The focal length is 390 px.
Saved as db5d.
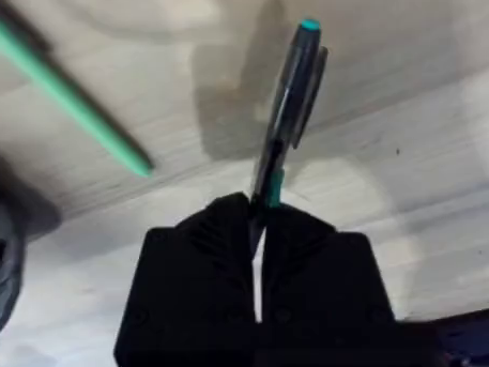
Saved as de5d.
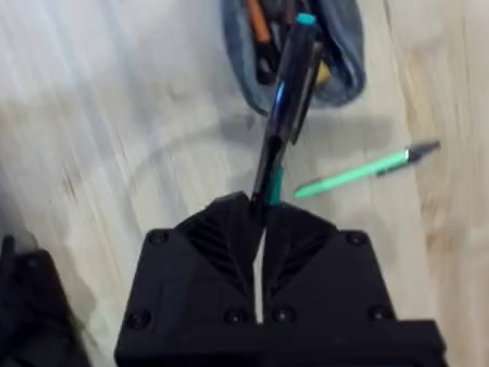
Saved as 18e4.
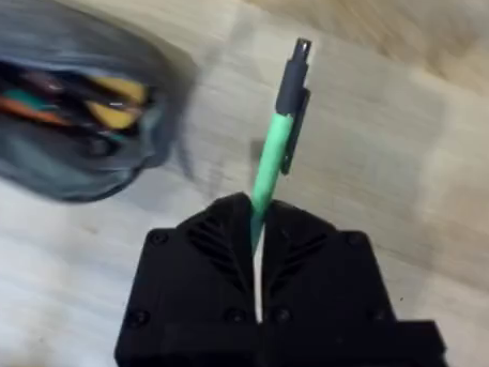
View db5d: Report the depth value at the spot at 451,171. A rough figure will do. Looks like 0.24 m.
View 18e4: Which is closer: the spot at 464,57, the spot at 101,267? The spot at 464,57 sits closer.
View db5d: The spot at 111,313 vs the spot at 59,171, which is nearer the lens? Should be the spot at 59,171.
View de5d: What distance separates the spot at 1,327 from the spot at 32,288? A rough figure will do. 0.04 m
